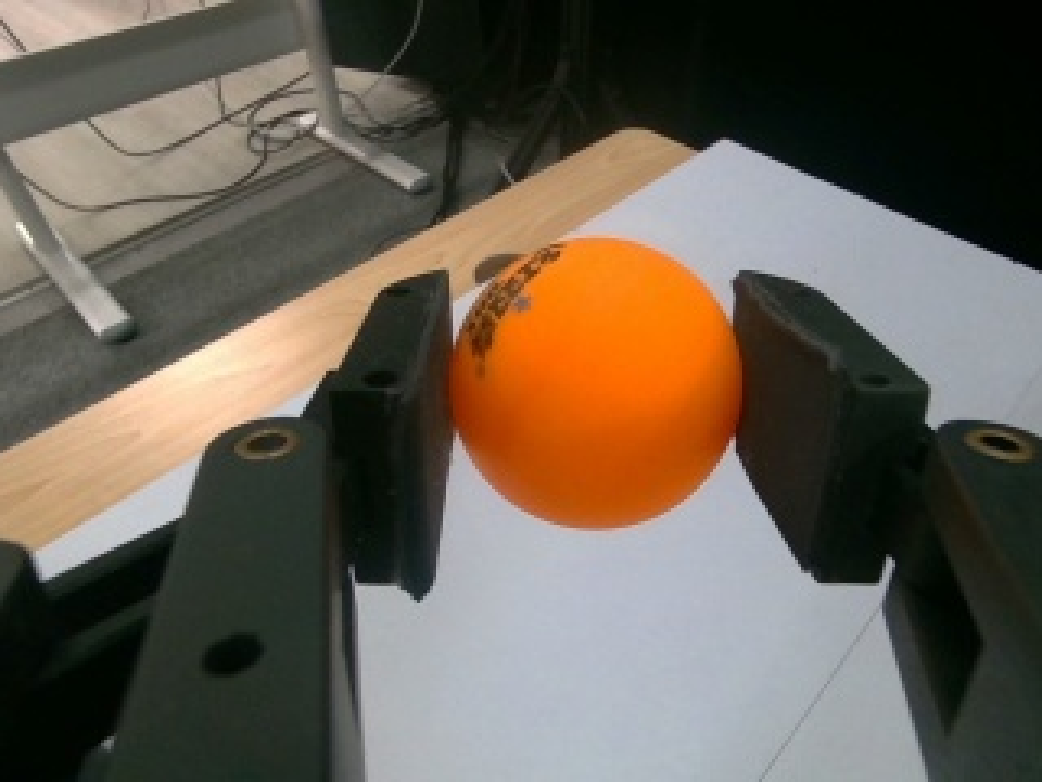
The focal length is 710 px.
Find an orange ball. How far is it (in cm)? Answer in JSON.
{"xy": [597, 379], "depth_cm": 9.8}
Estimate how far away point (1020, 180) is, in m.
1.10
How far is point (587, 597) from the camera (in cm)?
32.1
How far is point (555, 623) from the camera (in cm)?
31.1
